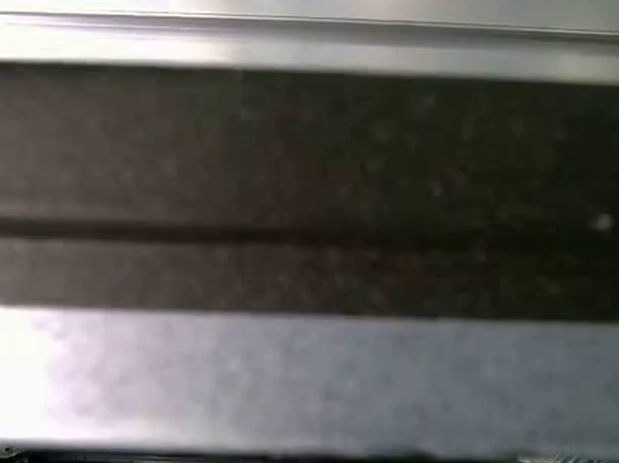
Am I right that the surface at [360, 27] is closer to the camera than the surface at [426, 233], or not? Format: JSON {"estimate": false}
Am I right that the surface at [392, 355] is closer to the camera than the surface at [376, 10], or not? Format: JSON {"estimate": true}
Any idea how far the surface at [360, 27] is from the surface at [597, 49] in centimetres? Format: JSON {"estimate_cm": 9.0}
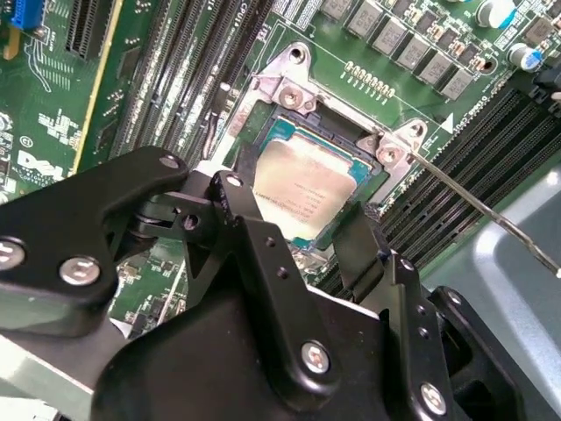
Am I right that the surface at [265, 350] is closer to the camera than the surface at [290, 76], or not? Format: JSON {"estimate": true}
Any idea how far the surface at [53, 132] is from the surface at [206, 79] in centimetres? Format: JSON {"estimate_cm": 7.2}
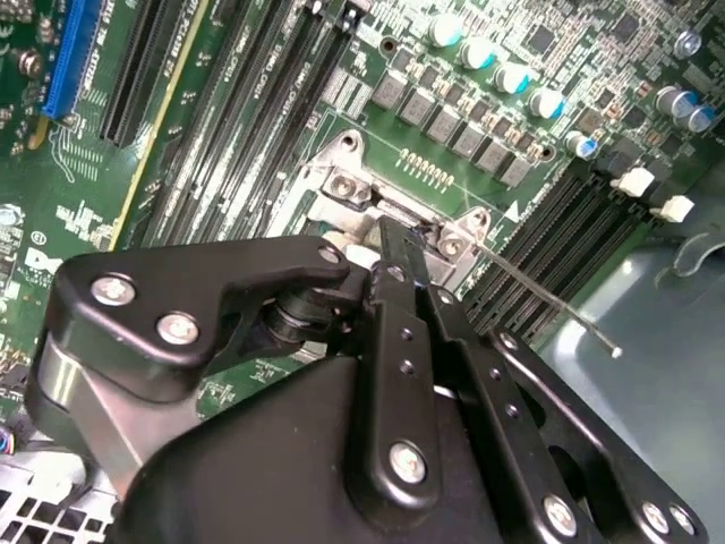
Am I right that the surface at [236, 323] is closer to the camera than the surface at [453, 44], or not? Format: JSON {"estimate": true}
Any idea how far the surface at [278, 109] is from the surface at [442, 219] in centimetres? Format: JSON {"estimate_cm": 6.8}
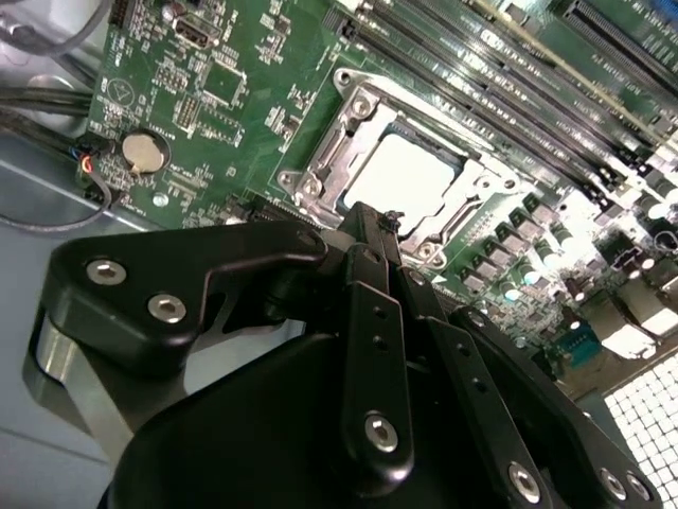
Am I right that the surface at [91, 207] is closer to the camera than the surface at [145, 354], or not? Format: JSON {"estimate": false}
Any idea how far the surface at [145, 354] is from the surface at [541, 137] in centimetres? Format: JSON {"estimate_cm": 18.6}
